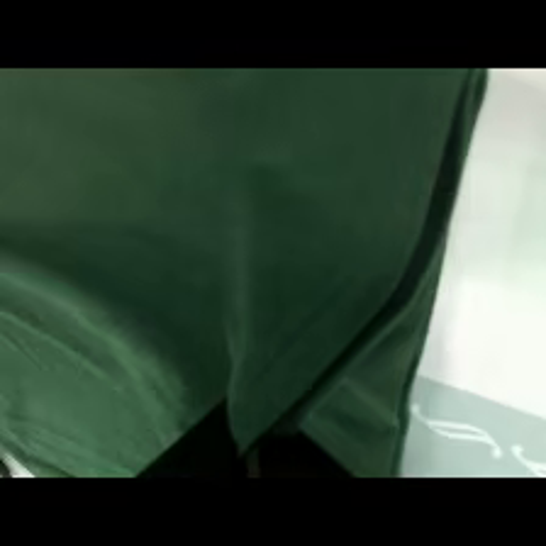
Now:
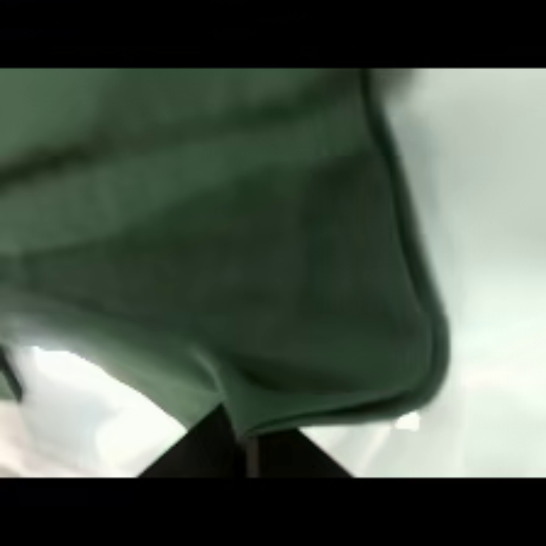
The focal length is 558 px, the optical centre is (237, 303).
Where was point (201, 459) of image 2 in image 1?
on the gripper
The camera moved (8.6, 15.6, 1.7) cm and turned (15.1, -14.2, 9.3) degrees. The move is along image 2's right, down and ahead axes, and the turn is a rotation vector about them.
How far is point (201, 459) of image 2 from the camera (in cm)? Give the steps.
Match in image 1: it moves with the camera, so can't triangulate
Estimated depth ≈ 13.9 cm
